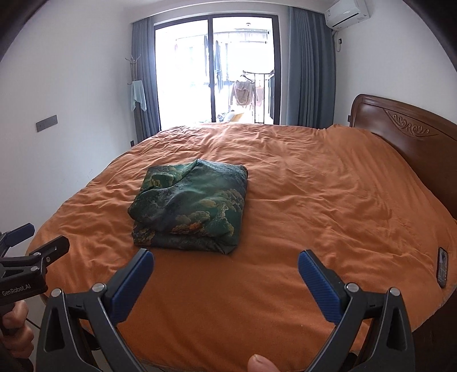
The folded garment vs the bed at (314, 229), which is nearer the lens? folded garment
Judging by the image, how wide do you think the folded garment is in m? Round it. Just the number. 0.25
